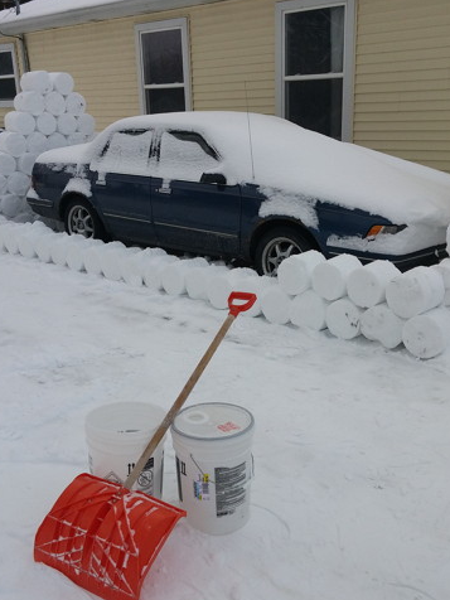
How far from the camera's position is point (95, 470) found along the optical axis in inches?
103

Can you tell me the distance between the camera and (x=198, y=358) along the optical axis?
4.43 metres

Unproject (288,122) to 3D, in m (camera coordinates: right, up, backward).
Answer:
(0.69, 1.94, -6.92)

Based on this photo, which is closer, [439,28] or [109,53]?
[439,28]

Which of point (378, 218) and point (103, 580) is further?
point (378, 218)

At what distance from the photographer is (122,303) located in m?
5.72

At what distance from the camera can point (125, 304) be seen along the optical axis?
568 cm

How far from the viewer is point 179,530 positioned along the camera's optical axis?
2.62 m

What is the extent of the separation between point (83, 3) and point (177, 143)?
590cm

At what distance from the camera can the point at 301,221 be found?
5.27 metres

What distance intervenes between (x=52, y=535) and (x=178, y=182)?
4278 millimetres

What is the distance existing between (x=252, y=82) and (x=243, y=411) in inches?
283

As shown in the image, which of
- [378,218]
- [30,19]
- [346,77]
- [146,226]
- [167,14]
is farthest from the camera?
[30,19]

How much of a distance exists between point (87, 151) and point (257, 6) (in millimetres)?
3315

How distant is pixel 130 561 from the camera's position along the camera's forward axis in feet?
7.14

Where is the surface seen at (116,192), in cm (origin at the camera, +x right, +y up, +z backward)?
(-116, 115, -673)

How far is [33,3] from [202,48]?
7330 millimetres

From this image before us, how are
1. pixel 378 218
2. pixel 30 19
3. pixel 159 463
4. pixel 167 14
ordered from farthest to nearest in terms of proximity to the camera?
1. pixel 30 19
2. pixel 167 14
3. pixel 378 218
4. pixel 159 463

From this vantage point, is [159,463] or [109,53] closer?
[159,463]

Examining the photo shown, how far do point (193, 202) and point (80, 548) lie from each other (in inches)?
164

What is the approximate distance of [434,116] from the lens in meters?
7.33

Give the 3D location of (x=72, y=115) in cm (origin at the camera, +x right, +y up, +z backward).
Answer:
(-214, 259, -882)

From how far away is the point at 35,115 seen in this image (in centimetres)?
848
